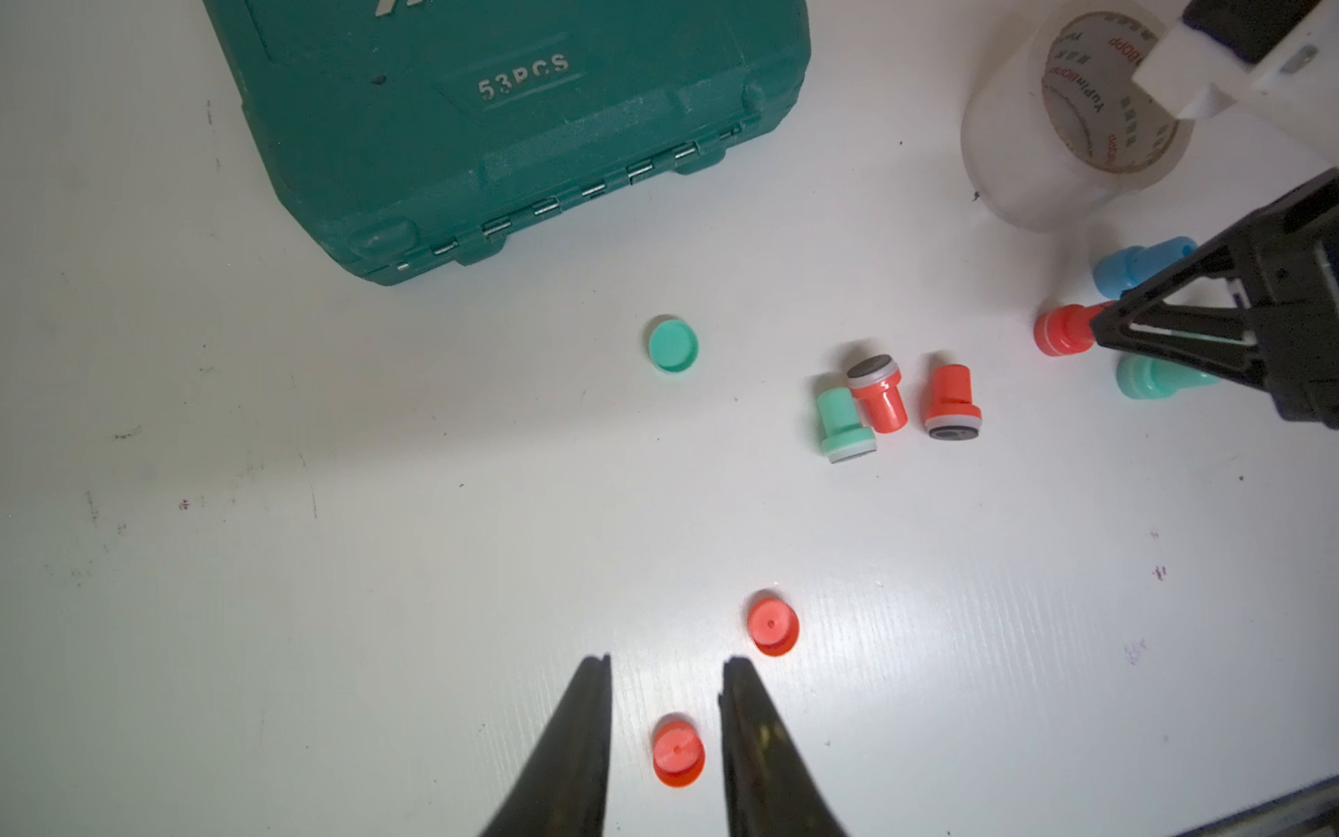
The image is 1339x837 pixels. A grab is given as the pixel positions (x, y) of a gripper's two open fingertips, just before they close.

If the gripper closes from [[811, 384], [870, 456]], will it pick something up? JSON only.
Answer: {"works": true}

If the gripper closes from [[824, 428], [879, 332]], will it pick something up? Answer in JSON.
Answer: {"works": false, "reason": "finger_hits_object"}

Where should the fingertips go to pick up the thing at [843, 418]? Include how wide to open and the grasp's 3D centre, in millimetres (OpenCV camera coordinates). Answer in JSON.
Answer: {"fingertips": [[824, 359], [875, 464]], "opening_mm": 60, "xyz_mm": [99, -3, 254]}

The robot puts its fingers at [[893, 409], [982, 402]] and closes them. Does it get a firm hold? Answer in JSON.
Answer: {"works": false, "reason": "blocked"}

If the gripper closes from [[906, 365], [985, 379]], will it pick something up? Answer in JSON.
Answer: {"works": true}

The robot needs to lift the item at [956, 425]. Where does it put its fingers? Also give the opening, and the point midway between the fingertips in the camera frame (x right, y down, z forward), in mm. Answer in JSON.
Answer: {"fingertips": [[934, 476], [948, 331]], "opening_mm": 77, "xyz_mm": [153, -7, 260]}

